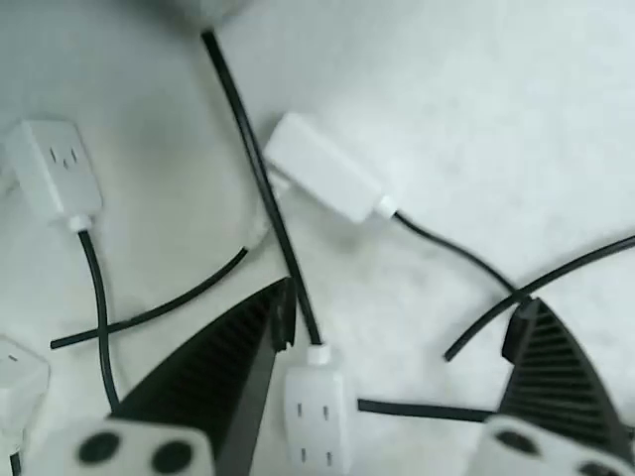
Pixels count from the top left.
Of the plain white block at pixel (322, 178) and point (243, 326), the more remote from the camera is the plain white block at pixel (322, 178).
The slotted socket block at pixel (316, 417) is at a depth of 21.3 centimetres.
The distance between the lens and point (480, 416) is 19.4 centimetres.
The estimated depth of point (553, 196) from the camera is 17.7 centimetres.
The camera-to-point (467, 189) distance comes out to 18.6 centimetres.
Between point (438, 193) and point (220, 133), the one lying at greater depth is point (220, 133).
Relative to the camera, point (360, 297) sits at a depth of 20.8 centimetres.
